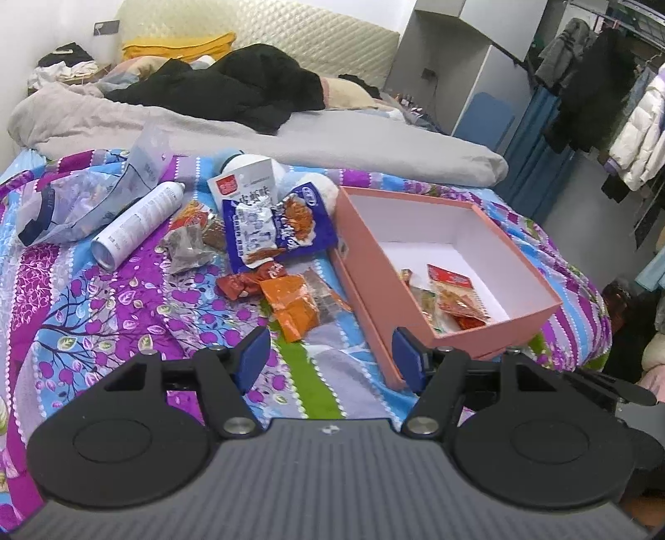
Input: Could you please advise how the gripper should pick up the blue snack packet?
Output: Pinch it gently by an edge
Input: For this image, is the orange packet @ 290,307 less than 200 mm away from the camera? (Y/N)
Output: N.
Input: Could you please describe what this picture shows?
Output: A two-fingered gripper faces a bed with a colourful patterned cover, on which lie assorted packets, a white cylindrical can and a pink box, with rumpled bedding behind and clothes hanging on the right.
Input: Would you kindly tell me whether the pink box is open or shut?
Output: Open
